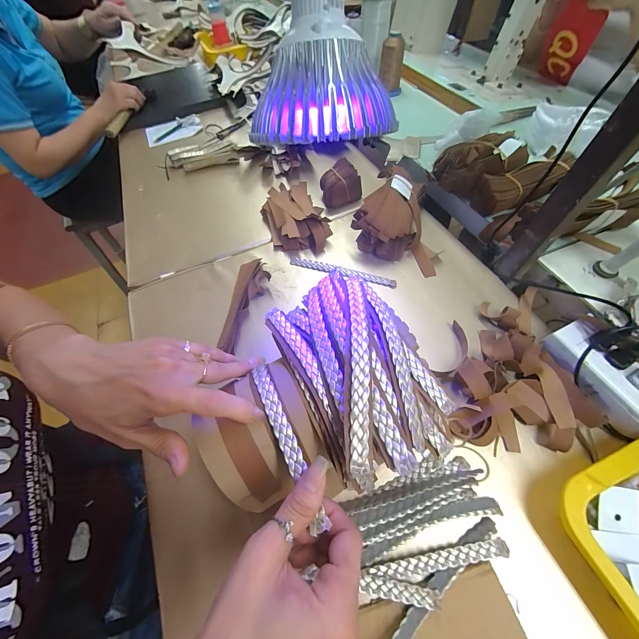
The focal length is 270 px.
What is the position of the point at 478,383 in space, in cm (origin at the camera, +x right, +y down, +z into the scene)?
(17.3, 7.0, 29.2)

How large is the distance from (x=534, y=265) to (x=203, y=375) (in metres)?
0.449

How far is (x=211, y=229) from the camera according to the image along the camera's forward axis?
1.730 feet

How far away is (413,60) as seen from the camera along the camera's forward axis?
0.712 m

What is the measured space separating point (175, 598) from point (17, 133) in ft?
3.003

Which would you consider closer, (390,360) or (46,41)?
(390,360)

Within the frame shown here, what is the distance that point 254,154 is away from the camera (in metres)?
0.595

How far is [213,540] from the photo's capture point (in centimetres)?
26.3

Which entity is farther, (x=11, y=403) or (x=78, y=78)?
(x=78, y=78)

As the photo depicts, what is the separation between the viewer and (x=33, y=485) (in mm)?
200

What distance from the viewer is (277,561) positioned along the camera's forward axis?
0.153 m

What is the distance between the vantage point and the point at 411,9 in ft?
2.175

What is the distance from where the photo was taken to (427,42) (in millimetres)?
712

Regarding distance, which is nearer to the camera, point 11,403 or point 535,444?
point 11,403

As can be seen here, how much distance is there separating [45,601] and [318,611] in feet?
0.984

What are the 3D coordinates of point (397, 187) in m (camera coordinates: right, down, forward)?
(0.127, -0.215, 0.434)

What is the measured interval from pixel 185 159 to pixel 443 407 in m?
0.671

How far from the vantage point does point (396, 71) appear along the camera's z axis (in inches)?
24.22

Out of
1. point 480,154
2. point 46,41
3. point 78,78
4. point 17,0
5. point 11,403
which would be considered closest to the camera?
point 11,403

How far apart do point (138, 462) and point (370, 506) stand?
300mm

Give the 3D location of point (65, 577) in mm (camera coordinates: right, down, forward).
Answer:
(-247, 251, 261)

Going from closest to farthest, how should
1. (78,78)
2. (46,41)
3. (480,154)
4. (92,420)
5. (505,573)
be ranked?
1. (92,420)
2. (505,573)
3. (480,154)
4. (46,41)
5. (78,78)

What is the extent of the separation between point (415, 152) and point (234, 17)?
35.30 inches
